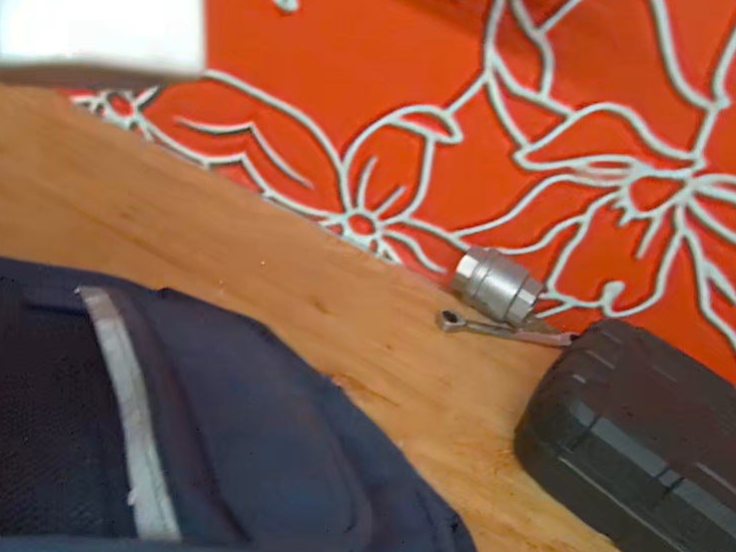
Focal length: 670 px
> Given 30 in, is the spot at pixel (661, 141) nearer the camera than that?
yes
> If I'm looking through this camera, how far away is the spot at pixel (578, 546)? A rough figure will do.
16 in
> How far is the spot at pixel (578, 546) to the spot at pixel (512, 202)? A rough figure will do.
10 in
